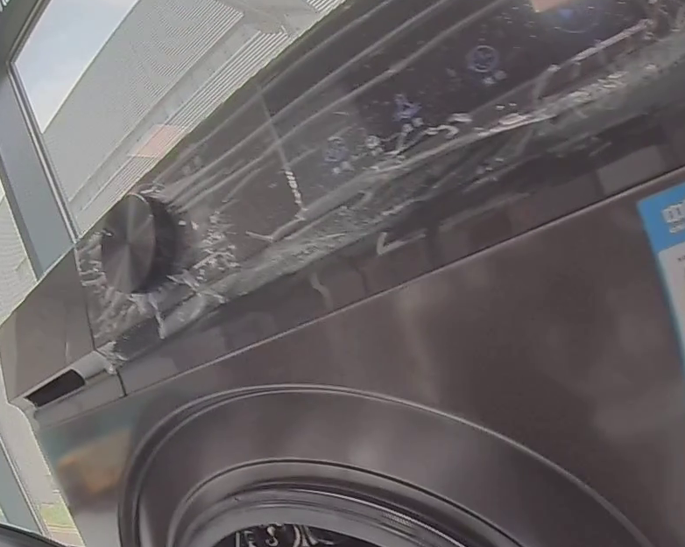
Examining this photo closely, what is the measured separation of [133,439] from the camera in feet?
0.97

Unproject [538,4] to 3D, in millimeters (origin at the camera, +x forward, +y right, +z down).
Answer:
(158, 74, -96)

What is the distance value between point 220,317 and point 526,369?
0.15 meters

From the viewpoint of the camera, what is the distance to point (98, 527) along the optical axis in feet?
1.15

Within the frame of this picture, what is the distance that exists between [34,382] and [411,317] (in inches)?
13.27

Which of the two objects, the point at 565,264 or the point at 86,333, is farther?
the point at 86,333

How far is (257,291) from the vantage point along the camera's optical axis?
22.3 centimetres

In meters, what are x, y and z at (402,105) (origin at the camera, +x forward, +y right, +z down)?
(0.183, 0.025, -0.065)

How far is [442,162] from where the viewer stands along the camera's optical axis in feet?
0.58

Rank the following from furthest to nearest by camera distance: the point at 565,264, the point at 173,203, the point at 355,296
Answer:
1. the point at 173,203
2. the point at 355,296
3. the point at 565,264

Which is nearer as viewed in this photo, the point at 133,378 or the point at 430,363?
the point at 430,363

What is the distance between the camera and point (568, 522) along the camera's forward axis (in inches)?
7.23

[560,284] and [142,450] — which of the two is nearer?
[560,284]

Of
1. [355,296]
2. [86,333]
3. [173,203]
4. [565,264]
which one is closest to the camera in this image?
[565,264]

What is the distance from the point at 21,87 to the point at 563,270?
5.975 ft

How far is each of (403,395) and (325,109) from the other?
0.424ft

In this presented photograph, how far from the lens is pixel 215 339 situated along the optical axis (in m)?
0.24

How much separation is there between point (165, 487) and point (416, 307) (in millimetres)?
240

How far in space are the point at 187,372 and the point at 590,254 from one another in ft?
0.70

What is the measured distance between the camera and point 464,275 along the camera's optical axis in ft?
0.61

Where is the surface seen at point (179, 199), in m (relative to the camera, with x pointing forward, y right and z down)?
(0.242, -0.087, -0.043)

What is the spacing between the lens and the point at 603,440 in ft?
0.56

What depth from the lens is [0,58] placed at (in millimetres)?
1321
